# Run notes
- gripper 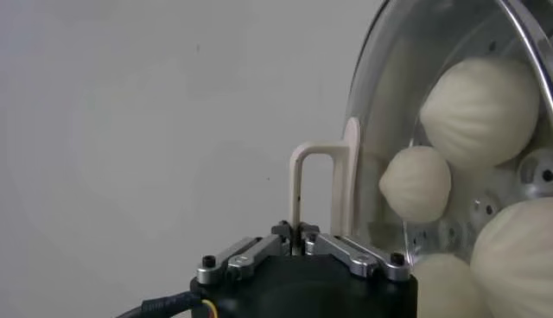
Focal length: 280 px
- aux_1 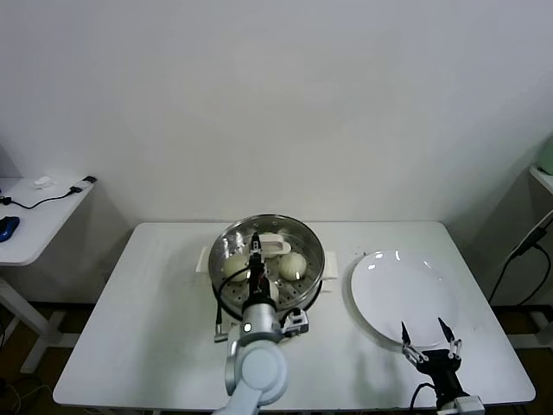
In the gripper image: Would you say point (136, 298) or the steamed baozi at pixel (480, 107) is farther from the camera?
Point (136, 298)
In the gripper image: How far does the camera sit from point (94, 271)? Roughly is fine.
60 cm
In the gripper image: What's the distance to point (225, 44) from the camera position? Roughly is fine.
50 cm
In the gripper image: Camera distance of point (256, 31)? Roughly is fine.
48 cm
